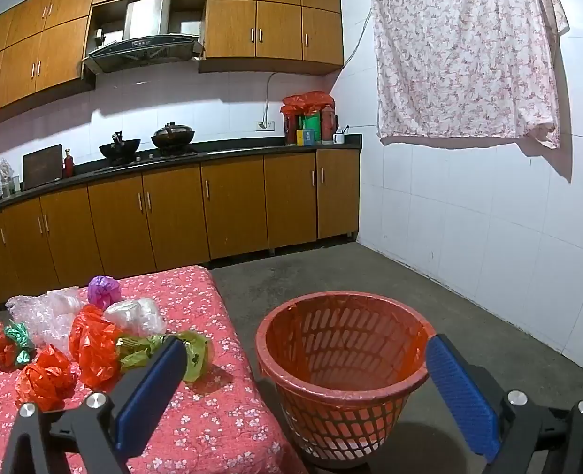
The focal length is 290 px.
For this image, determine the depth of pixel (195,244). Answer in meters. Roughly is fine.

Around 1.82 meters

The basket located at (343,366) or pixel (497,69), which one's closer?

The basket located at (343,366)

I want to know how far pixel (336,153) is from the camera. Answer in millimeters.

Around 2004 millimeters

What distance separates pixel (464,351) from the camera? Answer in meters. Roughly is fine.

Around 0.96 meters

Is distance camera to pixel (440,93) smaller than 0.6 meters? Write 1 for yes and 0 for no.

0

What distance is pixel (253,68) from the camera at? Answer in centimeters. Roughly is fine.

Around 205 centimeters

